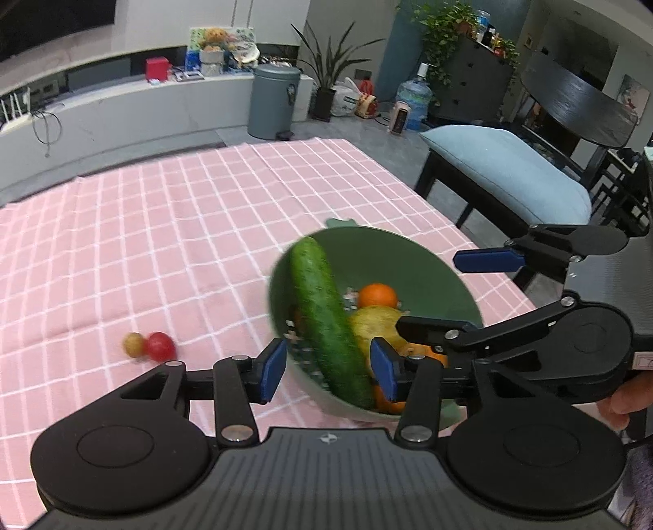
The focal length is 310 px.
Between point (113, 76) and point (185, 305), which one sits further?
point (113, 76)

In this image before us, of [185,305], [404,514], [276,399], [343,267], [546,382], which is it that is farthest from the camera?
[343,267]

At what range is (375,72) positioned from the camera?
198.5 cm

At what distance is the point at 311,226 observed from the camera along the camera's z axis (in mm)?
416

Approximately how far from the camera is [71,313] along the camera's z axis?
23.9 centimetres

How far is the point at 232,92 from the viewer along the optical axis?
136.8 centimetres

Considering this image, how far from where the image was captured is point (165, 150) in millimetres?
1274

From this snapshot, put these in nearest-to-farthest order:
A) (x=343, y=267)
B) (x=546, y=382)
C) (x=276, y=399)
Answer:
(x=546, y=382), (x=276, y=399), (x=343, y=267)

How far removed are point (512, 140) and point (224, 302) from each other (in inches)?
34.23

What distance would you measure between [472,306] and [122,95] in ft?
5.35

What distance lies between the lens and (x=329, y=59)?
1.59 m

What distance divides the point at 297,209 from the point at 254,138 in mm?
1272

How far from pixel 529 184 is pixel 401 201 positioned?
303 millimetres

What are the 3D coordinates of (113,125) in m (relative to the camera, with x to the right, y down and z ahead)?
(-1.078, -0.731, 1.103)

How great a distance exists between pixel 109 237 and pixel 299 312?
0.926 feet

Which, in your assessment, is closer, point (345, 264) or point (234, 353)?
point (234, 353)

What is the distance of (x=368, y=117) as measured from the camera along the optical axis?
2085 mm

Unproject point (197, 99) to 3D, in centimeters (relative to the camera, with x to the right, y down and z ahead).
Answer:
(-68.3, -89.5, 128.9)

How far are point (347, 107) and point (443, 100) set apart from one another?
939 millimetres

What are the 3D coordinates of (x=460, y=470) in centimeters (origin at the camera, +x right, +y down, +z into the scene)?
(2.4, 3.6, 4.2)

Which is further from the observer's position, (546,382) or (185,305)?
(185,305)

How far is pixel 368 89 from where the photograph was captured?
200.0cm

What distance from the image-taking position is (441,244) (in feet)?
1.49
